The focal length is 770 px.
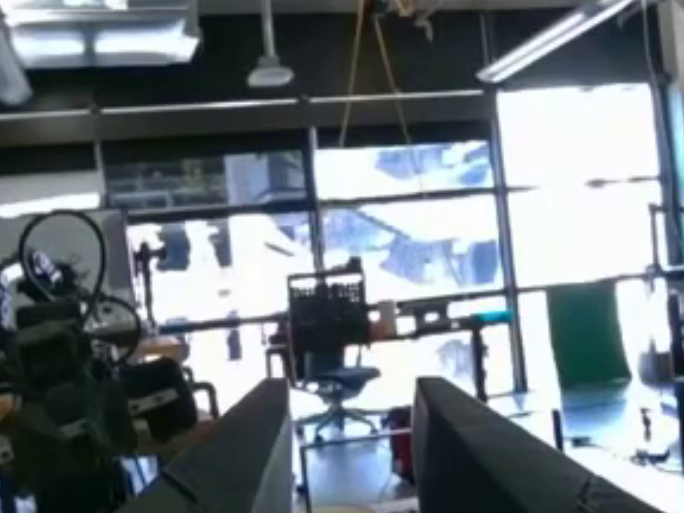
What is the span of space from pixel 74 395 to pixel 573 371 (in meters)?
3.892

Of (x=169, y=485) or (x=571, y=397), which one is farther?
(x=571, y=397)

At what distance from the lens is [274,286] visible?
433.0 cm

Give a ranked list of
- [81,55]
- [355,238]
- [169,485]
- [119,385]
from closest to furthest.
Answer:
1. [169,485]
2. [119,385]
3. [81,55]
4. [355,238]

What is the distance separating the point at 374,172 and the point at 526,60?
43.07 inches

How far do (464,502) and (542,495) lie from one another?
0.014 metres

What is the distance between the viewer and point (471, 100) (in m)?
4.646

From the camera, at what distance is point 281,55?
4534 millimetres

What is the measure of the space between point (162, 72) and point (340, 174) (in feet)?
3.822

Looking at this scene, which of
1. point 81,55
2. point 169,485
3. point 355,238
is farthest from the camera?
point 355,238

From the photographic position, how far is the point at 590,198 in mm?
4624

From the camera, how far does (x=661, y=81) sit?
15.084 feet

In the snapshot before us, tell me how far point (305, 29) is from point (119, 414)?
4238mm

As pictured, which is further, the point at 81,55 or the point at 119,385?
the point at 81,55

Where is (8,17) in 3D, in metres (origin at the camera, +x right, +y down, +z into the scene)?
(-1.655, -1.182, 3.775)

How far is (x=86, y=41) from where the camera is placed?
13.096 feet

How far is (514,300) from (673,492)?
151.0 centimetres

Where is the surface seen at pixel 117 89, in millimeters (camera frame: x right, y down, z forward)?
(-1268, -941, 4327)

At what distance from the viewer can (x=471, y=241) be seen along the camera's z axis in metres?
4.524

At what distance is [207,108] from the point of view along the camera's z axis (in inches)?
173.47

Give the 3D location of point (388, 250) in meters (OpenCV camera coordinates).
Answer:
(0.255, -0.031, 4.452)

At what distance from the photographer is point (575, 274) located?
14.933 ft

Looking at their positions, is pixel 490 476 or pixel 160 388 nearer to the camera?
pixel 490 476
